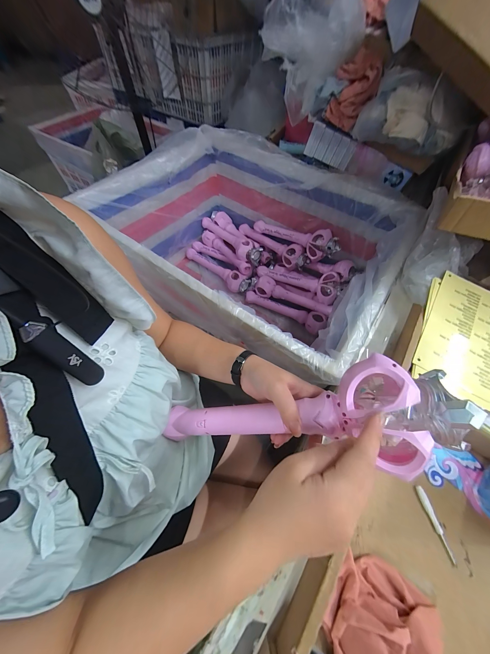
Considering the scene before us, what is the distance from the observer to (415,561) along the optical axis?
27.9 cm

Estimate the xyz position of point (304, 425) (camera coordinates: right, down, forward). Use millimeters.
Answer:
(67, 112, 253)

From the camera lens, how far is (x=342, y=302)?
49.4 cm

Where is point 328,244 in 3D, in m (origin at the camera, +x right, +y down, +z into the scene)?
(0.296, -0.292, 0.788)

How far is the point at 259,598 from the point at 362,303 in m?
0.46

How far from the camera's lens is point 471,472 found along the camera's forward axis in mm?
327

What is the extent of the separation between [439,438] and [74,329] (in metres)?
0.34

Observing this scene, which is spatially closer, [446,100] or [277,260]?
[446,100]

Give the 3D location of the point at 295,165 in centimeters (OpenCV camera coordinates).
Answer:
(16.5, -53.0, 73.4)

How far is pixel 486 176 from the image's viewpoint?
390 mm

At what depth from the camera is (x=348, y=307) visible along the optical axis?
0.46 m

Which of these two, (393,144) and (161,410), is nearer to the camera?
(161,410)

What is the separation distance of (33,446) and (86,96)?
289.7 centimetres

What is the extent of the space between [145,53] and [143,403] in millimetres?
1923

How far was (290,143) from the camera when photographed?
813mm

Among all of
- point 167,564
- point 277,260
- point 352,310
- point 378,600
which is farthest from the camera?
point 277,260

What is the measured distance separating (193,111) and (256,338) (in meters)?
1.76

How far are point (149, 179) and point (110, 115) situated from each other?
1203 millimetres

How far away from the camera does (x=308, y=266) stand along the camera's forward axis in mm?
917

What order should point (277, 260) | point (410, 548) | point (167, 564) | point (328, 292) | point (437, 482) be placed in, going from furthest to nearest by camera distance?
1. point (277, 260)
2. point (328, 292)
3. point (437, 482)
4. point (410, 548)
5. point (167, 564)

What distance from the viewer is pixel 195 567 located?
0.599 feet

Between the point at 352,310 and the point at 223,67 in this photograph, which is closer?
the point at 352,310

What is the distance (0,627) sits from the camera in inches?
6.33
